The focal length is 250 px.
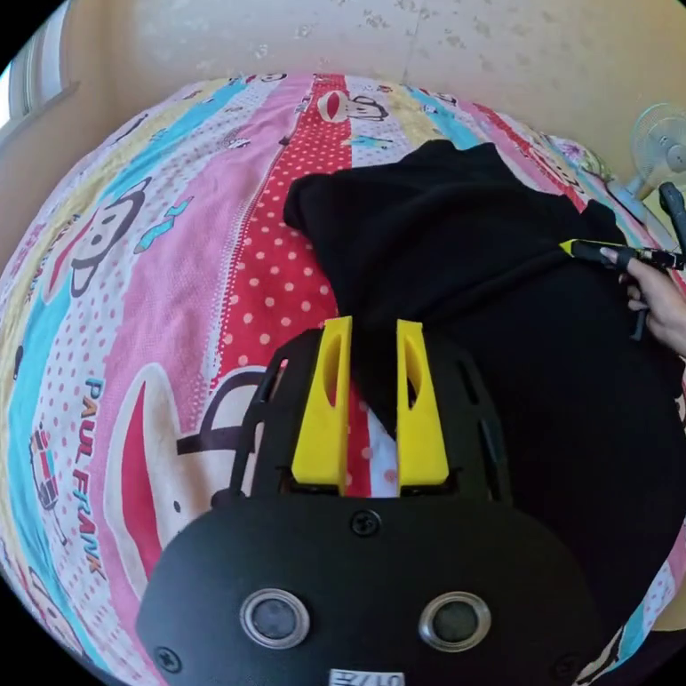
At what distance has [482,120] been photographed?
0.577 meters

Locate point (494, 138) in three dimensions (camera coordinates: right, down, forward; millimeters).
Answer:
(445, -626, 511)

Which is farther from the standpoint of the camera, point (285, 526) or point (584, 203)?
point (584, 203)

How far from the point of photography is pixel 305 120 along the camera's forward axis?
37.9cm

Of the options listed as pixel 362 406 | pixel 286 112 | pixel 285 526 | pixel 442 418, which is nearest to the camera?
pixel 285 526

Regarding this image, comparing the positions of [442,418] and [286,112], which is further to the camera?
[286,112]

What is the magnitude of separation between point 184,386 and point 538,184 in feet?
2.535

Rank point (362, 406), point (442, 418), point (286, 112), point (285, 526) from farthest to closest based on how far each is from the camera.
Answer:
point (286, 112) → point (362, 406) → point (442, 418) → point (285, 526)

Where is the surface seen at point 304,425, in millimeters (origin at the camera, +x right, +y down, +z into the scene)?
(-13, 26, 78)

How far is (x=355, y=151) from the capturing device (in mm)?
320

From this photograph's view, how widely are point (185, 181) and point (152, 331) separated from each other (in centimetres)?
24.4

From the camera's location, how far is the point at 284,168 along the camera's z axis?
0.283m

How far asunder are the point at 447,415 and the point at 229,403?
141 mm

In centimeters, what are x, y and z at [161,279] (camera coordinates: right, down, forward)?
(-17.0, -5.5, 19.6)

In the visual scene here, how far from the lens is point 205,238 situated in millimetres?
214

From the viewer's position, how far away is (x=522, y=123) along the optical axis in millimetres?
682

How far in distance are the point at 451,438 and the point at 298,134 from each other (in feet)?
1.629

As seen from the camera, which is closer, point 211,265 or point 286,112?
point 211,265

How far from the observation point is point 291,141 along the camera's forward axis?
1.085 ft

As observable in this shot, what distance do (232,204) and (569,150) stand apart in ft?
4.580

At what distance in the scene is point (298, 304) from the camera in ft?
0.624

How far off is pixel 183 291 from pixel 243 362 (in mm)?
90

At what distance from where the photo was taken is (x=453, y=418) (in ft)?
0.242
